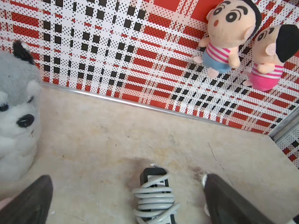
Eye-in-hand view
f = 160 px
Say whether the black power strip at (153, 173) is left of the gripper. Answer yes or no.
No
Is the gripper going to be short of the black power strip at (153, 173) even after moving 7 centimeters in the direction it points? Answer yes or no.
Yes
